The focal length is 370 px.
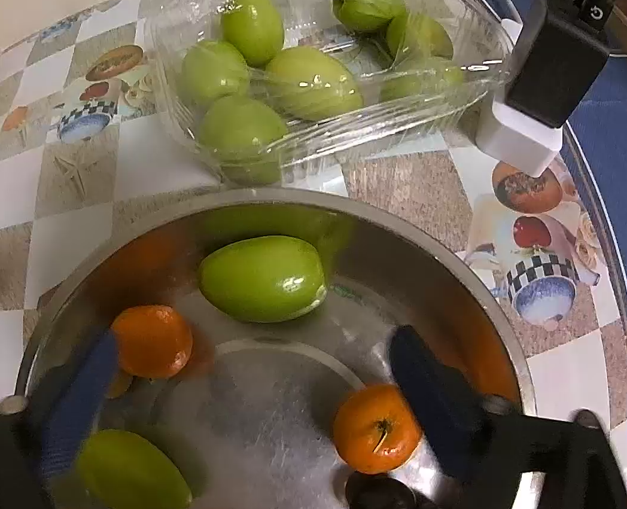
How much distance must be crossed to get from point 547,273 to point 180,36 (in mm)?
248

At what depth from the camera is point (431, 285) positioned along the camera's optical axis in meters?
0.153

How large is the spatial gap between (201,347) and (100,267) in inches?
2.42

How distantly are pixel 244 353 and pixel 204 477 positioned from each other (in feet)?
0.216

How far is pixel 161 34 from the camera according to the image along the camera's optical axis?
0.168 meters

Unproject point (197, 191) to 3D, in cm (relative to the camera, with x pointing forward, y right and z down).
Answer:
(19.6, -6.5, -3.5)

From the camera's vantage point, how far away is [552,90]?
0.147m

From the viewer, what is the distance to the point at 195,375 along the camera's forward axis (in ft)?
0.533

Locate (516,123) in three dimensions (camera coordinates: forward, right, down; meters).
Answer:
(0.173, 0.116, -0.069)

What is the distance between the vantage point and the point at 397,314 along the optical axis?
6.54 inches

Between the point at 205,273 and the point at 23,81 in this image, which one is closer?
the point at 205,273

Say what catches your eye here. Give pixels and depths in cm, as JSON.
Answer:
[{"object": "big green fruit", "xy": [262, 277], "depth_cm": 14.5}, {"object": "orange", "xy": [152, 340], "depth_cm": 13.9}, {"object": "black-and-white block", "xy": [546, 76], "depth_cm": 14.2}, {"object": "steel bowl", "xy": [373, 231], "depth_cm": 15.4}]

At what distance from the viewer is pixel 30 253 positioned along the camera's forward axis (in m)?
0.183

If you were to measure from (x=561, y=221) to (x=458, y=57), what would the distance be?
4.39 inches

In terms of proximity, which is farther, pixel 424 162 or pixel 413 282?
pixel 424 162

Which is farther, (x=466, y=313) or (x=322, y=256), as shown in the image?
(x=322, y=256)

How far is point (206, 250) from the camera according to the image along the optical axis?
0.168 meters

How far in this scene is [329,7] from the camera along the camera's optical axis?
0.724 ft
